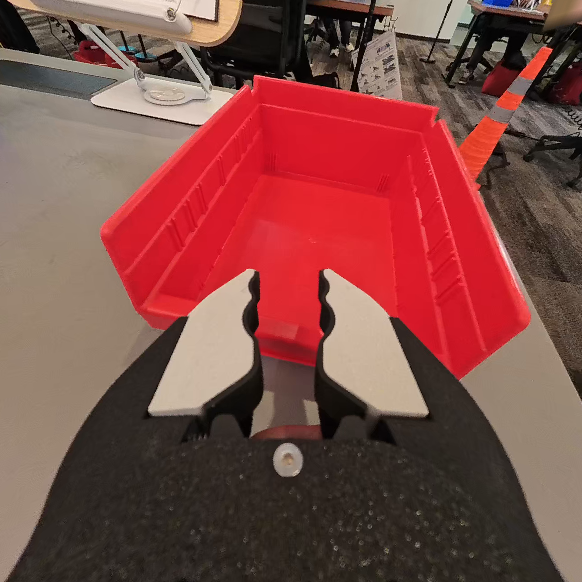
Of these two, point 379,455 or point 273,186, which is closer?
point 379,455

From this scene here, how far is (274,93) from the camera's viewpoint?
285 millimetres

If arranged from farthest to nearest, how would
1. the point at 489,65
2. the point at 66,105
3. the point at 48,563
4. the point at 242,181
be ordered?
the point at 489,65 → the point at 66,105 → the point at 242,181 → the point at 48,563

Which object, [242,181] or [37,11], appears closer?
[242,181]

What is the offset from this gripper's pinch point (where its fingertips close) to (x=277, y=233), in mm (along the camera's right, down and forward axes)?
(-14, -56, 136)

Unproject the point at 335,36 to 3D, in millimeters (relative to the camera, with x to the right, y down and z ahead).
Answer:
(627, -3566, 3422)

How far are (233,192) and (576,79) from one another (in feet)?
15.86

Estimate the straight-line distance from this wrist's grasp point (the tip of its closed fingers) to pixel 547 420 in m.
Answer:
0.23

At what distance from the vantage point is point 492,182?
1778 millimetres

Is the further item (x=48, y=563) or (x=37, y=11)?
(x=37, y=11)

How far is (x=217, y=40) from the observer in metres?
0.32

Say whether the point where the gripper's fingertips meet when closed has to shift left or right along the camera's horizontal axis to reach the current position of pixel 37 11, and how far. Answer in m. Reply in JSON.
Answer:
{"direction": "left", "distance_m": 0.338}

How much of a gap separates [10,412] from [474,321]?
0.29 metres

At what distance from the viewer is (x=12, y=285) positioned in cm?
21.4

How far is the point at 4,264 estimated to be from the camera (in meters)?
0.23

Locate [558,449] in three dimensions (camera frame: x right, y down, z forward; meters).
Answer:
(0.193, 0.114, 0.176)

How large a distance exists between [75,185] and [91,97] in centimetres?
29.0

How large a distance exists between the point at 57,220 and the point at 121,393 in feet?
1.00

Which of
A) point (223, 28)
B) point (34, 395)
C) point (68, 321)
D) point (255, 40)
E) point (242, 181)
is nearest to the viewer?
point (34, 395)

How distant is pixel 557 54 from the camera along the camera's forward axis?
87.57 inches

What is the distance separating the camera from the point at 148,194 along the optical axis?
5.64 inches

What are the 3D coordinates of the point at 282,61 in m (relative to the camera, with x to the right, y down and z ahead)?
(-0.043, -1.238, 1.320)

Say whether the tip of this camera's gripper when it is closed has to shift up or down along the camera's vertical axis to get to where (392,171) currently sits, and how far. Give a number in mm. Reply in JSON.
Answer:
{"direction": "up", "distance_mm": 148}

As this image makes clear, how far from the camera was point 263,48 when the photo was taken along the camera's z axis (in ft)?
4.32

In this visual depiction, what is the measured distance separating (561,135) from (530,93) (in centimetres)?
135.2

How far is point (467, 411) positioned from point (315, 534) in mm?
48

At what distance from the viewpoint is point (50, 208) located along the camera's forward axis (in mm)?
274
